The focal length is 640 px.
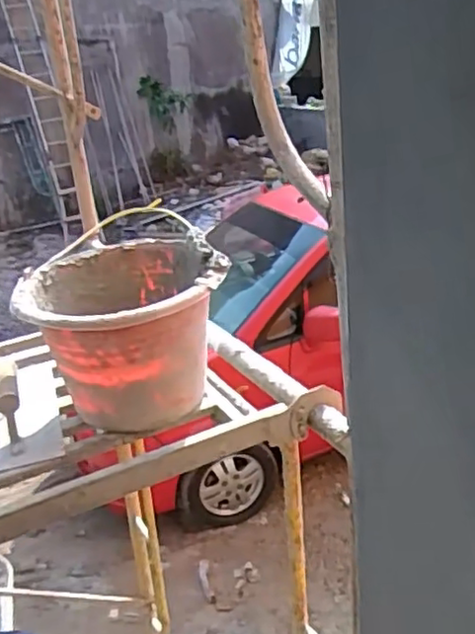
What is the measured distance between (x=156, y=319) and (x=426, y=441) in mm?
354

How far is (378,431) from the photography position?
545mm

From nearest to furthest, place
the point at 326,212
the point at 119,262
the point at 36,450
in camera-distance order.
the point at 326,212, the point at 36,450, the point at 119,262

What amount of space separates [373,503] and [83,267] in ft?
1.89

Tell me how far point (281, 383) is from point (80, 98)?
92.4 centimetres

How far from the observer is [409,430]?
1.756 feet

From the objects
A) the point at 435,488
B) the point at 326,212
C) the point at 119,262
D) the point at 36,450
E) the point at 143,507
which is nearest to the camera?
the point at 435,488

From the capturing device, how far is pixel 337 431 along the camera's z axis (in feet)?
2.81

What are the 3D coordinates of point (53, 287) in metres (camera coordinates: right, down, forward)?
(-0.262, -0.042, 0.920)

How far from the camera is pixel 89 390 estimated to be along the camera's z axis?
0.84 m

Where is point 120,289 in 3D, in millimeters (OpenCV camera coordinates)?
(-180, -43, 995)

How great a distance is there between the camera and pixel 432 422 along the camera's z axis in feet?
1.73

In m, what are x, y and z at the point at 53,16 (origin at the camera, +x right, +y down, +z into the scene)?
(-0.458, -0.749, 1.574)

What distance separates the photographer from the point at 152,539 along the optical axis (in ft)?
6.97

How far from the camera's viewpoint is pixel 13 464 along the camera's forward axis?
0.83 metres

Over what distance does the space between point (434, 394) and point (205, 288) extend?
1.137ft

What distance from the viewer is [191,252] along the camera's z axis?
969 mm

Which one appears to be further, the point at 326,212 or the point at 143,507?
the point at 143,507

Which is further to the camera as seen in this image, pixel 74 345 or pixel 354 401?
pixel 74 345

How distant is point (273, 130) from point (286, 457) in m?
0.51

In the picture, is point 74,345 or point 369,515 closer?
point 369,515

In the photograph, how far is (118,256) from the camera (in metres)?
0.98

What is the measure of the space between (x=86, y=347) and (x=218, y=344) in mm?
351
